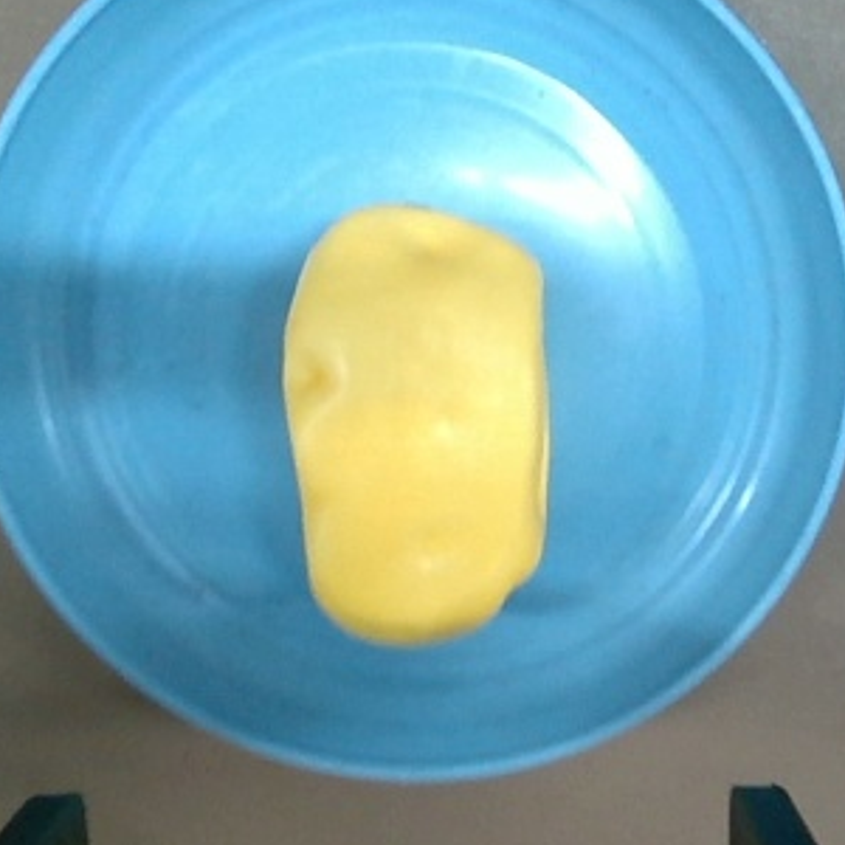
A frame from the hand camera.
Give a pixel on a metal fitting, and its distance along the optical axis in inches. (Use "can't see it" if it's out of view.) can't see it
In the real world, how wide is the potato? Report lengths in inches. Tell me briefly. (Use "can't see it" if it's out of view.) 2.0 inches or so.
